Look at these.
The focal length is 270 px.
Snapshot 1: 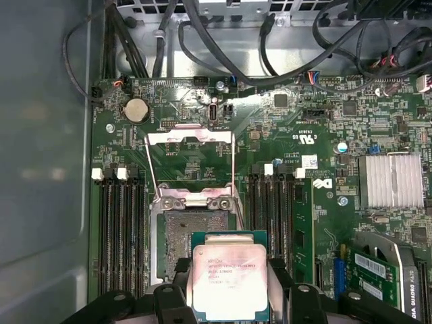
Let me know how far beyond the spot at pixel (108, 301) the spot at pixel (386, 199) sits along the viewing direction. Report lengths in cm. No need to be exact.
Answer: about 11 centimetres
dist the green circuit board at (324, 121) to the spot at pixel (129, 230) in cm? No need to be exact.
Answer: about 19 centimetres
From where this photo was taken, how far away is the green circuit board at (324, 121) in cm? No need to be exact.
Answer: about 23 centimetres
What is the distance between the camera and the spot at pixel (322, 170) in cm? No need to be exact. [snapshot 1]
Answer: about 22 centimetres
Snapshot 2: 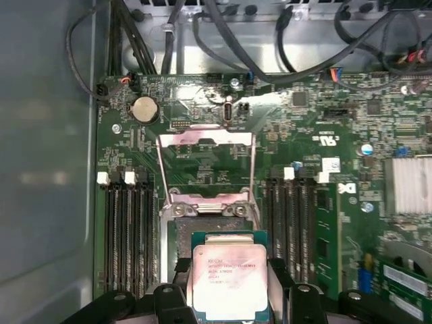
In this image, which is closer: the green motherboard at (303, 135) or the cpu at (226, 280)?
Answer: the cpu
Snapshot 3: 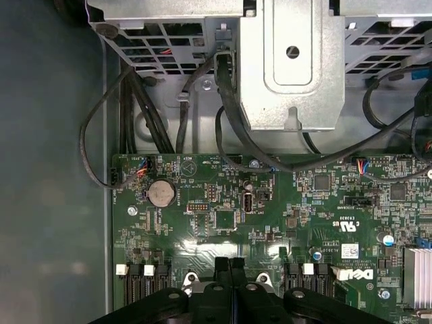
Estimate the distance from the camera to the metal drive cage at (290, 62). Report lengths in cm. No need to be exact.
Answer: about 12 centimetres
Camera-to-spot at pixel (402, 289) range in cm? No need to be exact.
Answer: about 20 centimetres
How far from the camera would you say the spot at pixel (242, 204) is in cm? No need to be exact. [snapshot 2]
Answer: about 20 centimetres
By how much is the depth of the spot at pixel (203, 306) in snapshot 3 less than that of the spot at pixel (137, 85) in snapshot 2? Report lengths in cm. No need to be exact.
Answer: 11 centimetres
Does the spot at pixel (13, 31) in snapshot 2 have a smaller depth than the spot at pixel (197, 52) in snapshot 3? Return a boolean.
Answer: true
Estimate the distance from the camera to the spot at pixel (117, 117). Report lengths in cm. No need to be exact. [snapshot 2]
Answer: about 21 centimetres
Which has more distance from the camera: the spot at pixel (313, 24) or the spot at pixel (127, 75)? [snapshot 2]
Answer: the spot at pixel (313, 24)
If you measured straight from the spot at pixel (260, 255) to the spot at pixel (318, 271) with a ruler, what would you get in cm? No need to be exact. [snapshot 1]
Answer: about 9 centimetres
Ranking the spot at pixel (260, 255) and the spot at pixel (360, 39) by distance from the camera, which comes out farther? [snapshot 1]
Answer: the spot at pixel (360, 39)
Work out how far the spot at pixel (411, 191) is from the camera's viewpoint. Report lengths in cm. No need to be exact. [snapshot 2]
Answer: about 20 centimetres
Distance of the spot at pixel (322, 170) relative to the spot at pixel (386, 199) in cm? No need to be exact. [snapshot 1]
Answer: about 5 centimetres
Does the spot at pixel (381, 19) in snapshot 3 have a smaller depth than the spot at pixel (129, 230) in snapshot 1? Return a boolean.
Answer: true
